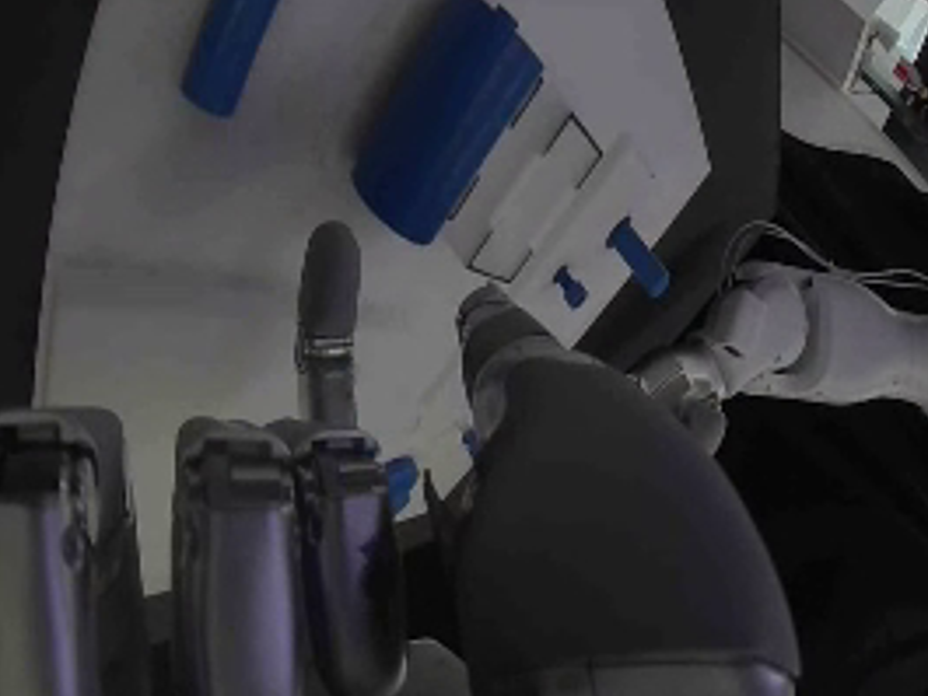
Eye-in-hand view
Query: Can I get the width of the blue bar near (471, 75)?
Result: Probably around 3.1 centimetres.
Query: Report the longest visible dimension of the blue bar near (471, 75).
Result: My estimate is 6.0 centimetres.
